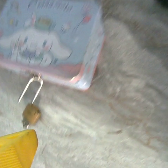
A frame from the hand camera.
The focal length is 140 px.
Counting only the direction the gripper points, the padlock at (32,113) is ahead of the jaw tips by 12.5 cm.
Horizontally, the padlock at (32,113) is offset from the gripper to the left.
